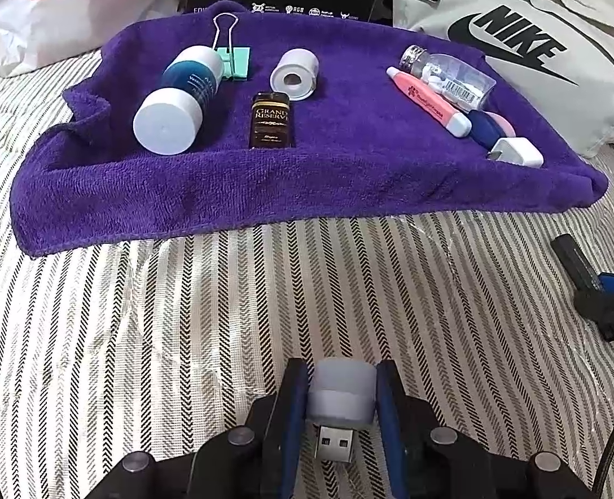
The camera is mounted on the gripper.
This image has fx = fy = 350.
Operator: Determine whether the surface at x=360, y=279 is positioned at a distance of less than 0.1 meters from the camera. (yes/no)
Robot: no
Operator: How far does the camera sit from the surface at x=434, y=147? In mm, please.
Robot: 216 millimeters
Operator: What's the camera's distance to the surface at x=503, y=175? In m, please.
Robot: 0.162 meters
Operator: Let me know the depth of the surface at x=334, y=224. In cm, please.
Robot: 16.8 centimeters
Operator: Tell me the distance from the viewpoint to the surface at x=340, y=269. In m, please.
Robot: 0.153 meters
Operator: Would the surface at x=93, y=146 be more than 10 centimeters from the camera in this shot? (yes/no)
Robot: yes
